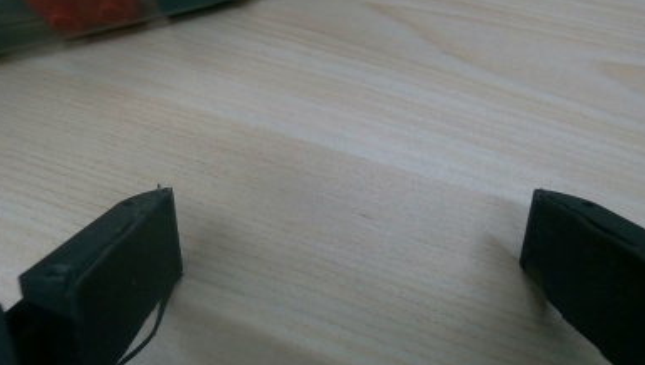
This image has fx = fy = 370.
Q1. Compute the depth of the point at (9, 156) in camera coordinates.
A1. I'd say 4.4 in.

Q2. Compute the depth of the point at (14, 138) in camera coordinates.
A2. I'd say 4.6 in.

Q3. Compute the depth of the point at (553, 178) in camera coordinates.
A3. I'd say 4.4 in.

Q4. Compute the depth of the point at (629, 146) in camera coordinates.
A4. I'd say 4.6 in.

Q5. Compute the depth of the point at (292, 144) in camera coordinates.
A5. I'd say 4.5 in.

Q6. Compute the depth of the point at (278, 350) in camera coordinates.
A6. I'd say 3.5 in.

